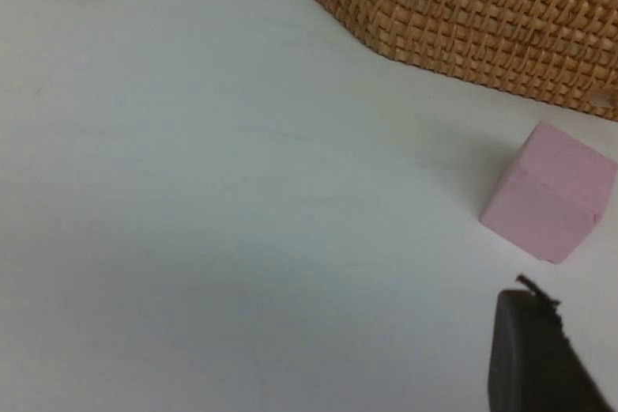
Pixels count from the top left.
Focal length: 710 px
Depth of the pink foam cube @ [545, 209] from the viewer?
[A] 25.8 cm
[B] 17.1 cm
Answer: [A]
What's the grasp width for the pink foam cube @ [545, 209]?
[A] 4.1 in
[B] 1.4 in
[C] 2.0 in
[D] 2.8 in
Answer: [B]
